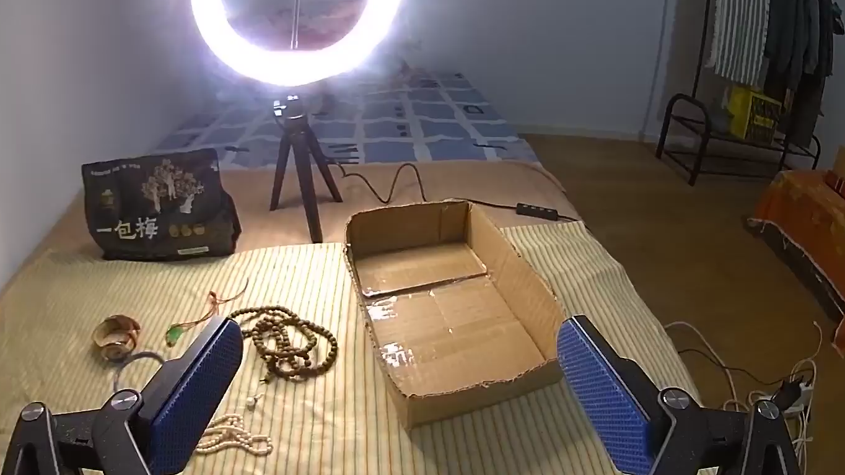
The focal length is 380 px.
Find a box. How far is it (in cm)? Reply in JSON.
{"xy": [464, 323], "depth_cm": 38.7}
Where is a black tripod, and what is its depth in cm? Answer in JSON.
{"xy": [295, 130], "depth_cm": 49.6}
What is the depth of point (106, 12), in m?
0.609
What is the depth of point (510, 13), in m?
1.554
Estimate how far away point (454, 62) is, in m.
1.676
